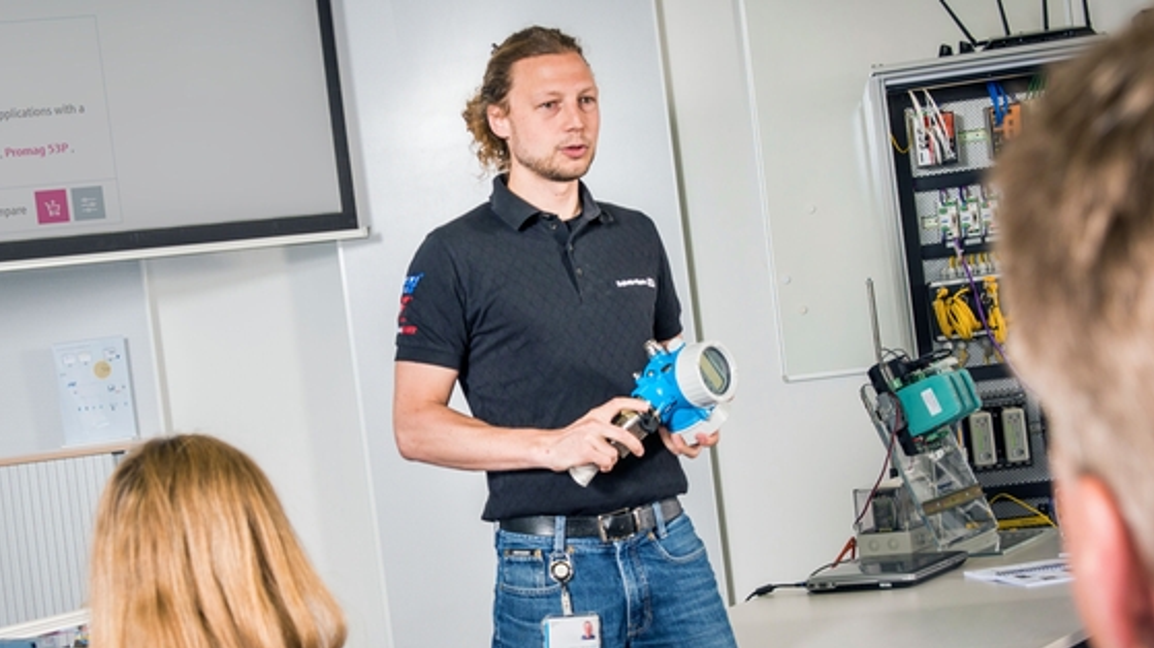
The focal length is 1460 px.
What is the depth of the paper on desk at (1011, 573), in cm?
293.8
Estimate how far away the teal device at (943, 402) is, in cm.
323.2
